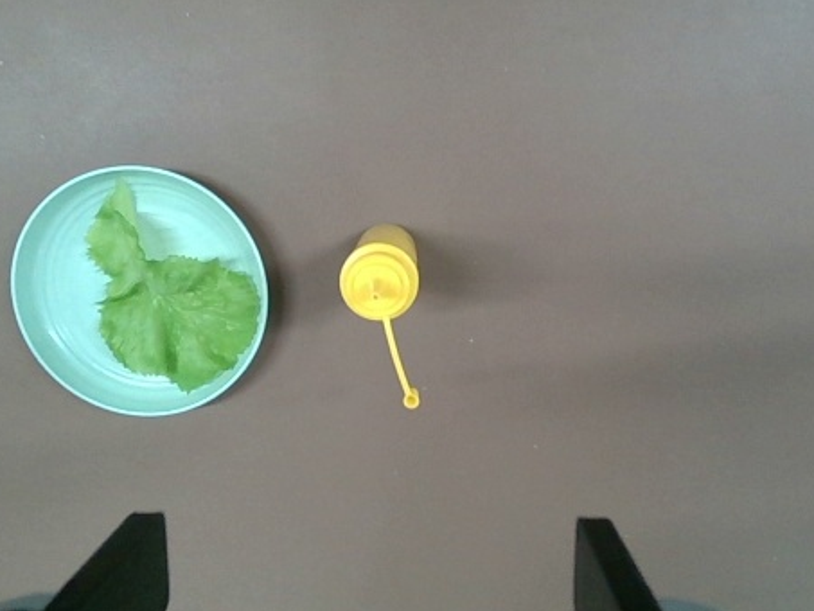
Q1. A tool is carried from the lettuce straight over to the yellow squeeze bottle near (380, 272). Does it head right or left in the picture?
a: left
b: right
A1. b

Q2. If the yellow squeeze bottle near (380, 272) and the lettuce swapped places, which way would the lettuce have to move across the image, right or left?
a: left
b: right
A2. b

